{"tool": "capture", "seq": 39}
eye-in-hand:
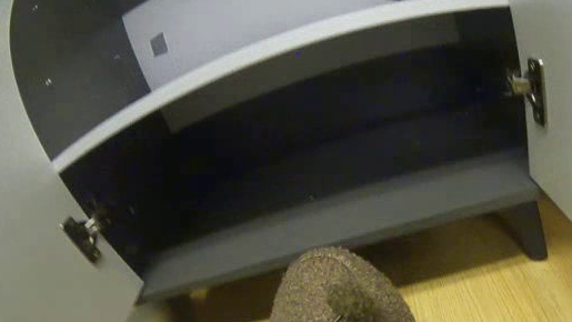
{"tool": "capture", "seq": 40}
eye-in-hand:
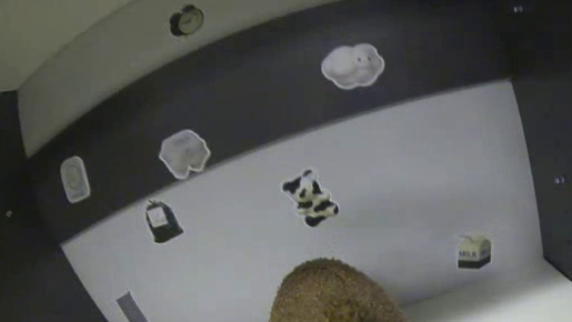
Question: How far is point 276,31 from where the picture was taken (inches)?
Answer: 12.1 inches or so.

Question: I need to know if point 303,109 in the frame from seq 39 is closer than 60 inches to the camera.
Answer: Yes.

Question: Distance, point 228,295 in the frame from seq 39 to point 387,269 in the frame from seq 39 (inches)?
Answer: Looks like 10.1 inches.

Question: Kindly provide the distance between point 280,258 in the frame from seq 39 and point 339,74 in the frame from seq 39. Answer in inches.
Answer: Around 14.2 inches.

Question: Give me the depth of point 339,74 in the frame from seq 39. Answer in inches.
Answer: Somewhere near 22.4 inches.

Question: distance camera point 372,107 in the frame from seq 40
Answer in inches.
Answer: Approximately 11.9 inches.

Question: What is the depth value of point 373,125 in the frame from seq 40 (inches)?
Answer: Approximately 12.0 inches.

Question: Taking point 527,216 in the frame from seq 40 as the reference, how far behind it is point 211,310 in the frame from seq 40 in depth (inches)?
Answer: 2.6 inches farther.

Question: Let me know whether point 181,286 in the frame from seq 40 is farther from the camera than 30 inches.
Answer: No.

